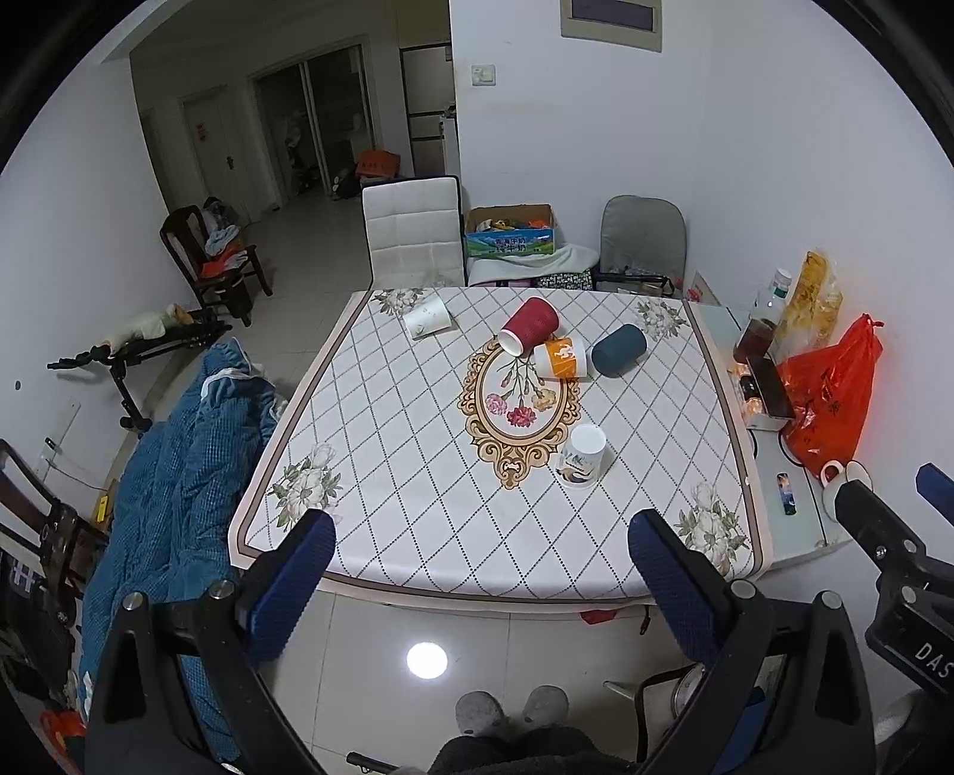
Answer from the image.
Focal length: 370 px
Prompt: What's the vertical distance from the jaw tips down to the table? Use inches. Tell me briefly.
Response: The drop is 15.1 in.

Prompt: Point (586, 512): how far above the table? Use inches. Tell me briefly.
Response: It's 0.0 in up.

